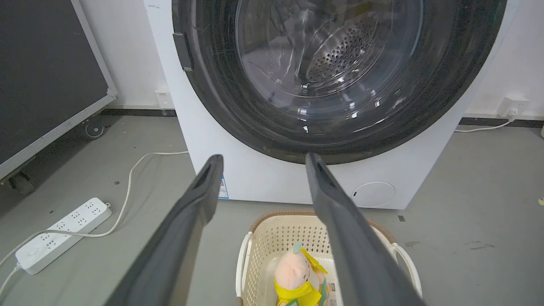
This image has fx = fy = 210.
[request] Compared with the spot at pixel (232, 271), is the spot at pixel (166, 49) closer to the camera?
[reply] Yes
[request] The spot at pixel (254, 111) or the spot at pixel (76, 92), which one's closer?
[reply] The spot at pixel (254, 111)
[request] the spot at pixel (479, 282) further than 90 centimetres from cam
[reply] No
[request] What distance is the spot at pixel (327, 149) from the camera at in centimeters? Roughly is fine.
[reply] Approximately 42 centimetres
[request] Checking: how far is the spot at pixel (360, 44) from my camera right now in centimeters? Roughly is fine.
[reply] Approximately 38 centimetres
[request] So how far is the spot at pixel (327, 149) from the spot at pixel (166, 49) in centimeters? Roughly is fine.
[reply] Approximately 36 centimetres
